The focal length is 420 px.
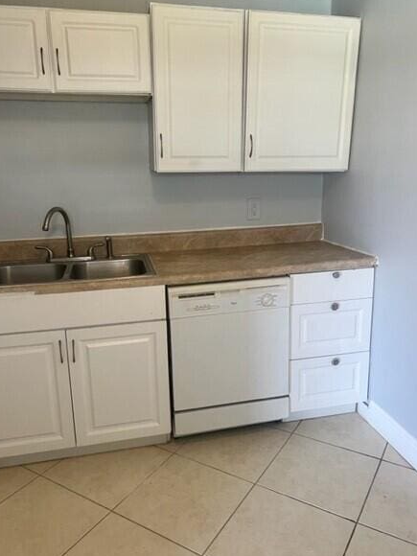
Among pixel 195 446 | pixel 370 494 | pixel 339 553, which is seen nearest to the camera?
pixel 339 553

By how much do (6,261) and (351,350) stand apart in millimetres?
1862

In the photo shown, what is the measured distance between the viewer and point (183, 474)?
1.88 metres

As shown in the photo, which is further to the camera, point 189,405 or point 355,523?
point 189,405

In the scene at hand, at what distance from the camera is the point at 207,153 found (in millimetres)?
2074

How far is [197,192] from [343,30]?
109 centimetres

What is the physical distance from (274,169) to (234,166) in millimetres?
216

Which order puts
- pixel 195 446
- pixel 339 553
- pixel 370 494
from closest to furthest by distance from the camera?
pixel 339 553, pixel 370 494, pixel 195 446

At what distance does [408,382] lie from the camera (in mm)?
1923

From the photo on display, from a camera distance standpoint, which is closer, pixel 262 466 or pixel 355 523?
pixel 355 523

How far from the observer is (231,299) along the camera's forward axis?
1.94 metres

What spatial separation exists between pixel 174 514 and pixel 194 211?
4.98ft

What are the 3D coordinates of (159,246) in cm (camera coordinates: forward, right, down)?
(239, -28, -18)

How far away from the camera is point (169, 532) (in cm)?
158

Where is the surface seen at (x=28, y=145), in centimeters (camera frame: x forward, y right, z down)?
(215, -93, -69)

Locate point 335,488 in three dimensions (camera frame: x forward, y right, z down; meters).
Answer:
(1.79, 0.54, 0.89)

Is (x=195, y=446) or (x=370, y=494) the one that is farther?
(x=195, y=446)

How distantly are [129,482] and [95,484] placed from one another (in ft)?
0.48

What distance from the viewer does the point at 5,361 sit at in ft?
5.82

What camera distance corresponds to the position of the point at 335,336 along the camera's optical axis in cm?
214

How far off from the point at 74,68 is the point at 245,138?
857 millimetres

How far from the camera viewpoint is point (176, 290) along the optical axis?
1.86 meters

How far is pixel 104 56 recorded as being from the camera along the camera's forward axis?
6.13 ft
